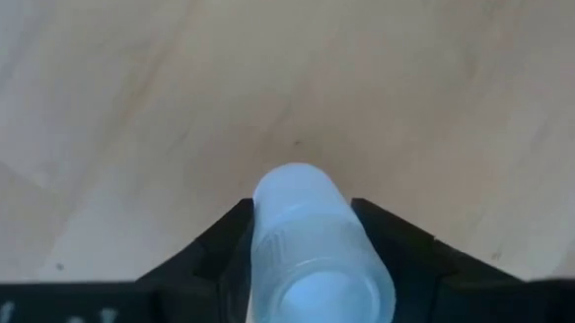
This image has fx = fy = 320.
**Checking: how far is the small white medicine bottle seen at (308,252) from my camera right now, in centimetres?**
Estimated at 6.9 cm.

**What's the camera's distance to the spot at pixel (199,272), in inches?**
2.3 in or so.

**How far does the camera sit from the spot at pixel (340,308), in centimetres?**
Roughly 6.9 cm.

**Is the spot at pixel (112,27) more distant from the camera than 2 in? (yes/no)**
Yes

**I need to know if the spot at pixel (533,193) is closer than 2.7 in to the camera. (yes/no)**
No

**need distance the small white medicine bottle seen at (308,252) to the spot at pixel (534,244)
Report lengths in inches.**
It comes to 5.1 in.

